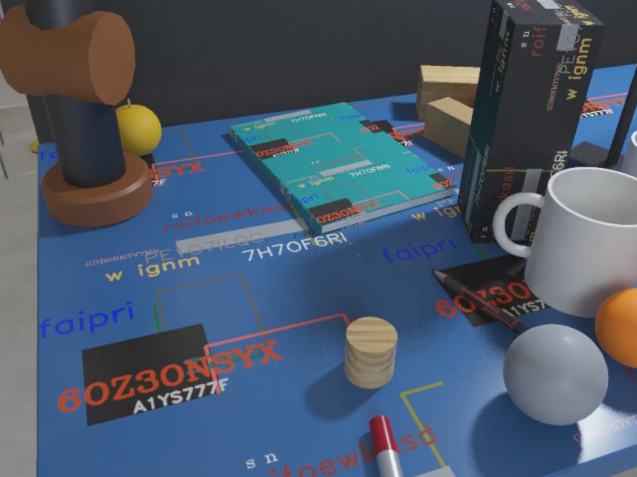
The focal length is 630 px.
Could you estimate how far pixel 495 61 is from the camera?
0.536m

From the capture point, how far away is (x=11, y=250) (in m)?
1.714

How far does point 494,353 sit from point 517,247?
11.3 cm

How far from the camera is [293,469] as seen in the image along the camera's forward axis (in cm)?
40.8

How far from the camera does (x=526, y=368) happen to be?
0.413m

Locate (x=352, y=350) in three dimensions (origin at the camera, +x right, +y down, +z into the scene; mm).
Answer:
(24, 80, 449)

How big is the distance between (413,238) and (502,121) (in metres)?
0.143

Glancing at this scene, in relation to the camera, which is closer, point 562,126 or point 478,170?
point 562,126

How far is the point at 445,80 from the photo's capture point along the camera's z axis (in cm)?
79.6

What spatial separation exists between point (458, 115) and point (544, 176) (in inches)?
7.74

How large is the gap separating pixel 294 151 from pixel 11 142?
1832mm

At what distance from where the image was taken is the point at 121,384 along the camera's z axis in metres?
0.463

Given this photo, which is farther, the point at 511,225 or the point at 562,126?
the point at 511,225

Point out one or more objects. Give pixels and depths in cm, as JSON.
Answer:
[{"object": "book", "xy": [339, 166], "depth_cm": 70.2}, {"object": "box", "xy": [448, 124], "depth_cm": 74.8}, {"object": "mug", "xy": [581, 245], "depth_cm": 49.4}, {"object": "cylinder", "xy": [370, 352], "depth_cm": 44.2}]

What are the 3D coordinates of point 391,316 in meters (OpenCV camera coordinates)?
(0.061, 0.065, 0.525)

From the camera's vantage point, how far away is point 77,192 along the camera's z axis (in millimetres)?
608

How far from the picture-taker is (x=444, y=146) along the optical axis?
0.766m

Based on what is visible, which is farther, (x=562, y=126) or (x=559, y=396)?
(x=562, y=126)
